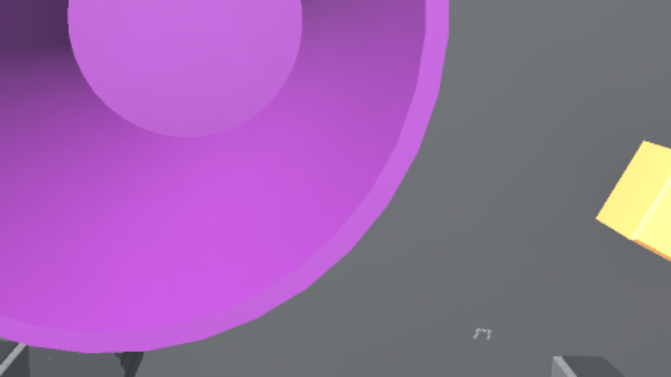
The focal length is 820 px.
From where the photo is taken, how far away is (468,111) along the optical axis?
0.214 m

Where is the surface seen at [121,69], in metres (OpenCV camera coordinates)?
(-0.054, -0.030, 0.202)

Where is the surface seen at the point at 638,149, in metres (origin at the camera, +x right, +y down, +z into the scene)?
(0.078, -0.010, 0.217)

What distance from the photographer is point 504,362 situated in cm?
22.8

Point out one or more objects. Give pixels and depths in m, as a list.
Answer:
- cup [117, 102]: 0.204 m

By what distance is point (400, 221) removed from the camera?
219mm

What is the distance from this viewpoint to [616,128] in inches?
8.56

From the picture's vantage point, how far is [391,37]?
122 millimetres

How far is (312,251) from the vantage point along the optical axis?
11.2 centimetres

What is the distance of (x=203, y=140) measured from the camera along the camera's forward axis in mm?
203

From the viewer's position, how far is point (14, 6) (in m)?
0.170
